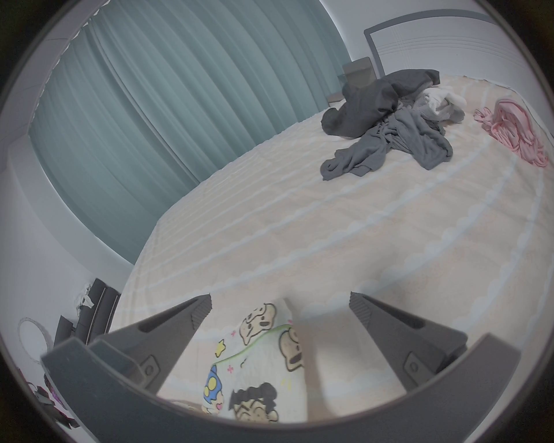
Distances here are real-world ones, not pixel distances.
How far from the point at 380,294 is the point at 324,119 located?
0.62 meters

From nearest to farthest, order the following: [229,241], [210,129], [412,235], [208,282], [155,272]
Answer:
1. [412,235]
2. [208,282]
3. [229,241]
4. [155,272]
5. [210,129]

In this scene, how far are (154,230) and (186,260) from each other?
74.8cm

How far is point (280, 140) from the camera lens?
2.147 ft

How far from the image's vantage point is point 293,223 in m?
0.24

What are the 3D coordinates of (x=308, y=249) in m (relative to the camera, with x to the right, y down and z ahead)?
(0.042, 0.037, 0.191)

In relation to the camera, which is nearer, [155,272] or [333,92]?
[155,272]

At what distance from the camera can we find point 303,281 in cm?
16.5

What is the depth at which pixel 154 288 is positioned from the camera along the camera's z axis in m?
0.32

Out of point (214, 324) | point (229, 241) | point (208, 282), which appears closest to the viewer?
point (214, 324)

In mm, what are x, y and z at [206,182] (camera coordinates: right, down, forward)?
(-420, -230, 825)

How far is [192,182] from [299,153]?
3.590 ft

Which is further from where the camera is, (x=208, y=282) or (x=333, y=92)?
(x=333, y=92)

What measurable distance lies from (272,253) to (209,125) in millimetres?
1161

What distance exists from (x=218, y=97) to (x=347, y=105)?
0.99 meters

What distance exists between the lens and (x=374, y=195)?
0.19 m

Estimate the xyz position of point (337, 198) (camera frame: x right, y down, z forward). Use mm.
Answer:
(97, -36, 228)

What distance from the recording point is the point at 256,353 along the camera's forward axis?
10.3 centimetres

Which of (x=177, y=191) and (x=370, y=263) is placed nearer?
(x=370, y=263)

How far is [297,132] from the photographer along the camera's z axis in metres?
0.64

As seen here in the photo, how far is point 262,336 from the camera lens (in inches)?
4.46

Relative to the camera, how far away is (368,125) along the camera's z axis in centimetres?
27.4

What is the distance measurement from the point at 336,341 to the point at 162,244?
0.67 meters
